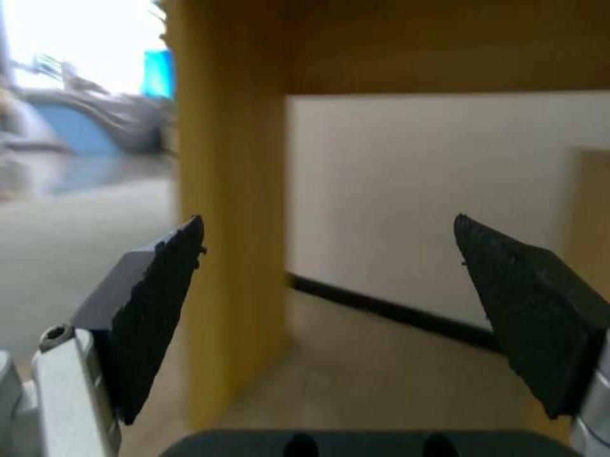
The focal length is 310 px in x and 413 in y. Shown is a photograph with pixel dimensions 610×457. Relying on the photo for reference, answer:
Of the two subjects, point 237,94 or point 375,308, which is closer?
point 237,94

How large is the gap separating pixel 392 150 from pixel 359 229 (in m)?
0.221

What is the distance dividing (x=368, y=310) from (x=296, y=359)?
1.091ft

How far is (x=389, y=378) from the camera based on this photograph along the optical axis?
76.1 centimetres

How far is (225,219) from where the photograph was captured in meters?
0.700

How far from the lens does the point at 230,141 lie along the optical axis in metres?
0.677

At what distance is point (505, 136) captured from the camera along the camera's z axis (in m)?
0.806

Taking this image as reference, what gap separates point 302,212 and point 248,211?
39.7 centimetres

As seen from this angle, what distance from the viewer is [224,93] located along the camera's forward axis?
2.105ft

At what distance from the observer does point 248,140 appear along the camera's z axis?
0.732 metres

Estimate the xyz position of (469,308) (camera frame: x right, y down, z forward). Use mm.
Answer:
(476, 174, 899)

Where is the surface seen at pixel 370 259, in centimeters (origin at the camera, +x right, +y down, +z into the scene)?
(21.5, 7.5, 103.2)

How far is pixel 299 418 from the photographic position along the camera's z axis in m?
0.647

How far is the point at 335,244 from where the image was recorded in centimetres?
109.1

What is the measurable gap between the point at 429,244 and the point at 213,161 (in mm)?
651

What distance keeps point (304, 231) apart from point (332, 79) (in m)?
0.480

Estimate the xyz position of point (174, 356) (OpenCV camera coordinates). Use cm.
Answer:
(-33.8, 24.5, 79.2)

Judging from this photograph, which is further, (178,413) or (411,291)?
(411,291)

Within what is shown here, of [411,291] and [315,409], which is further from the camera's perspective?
[411,291]

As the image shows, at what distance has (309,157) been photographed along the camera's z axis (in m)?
1.103

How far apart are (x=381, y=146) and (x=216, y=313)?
61.6 cm
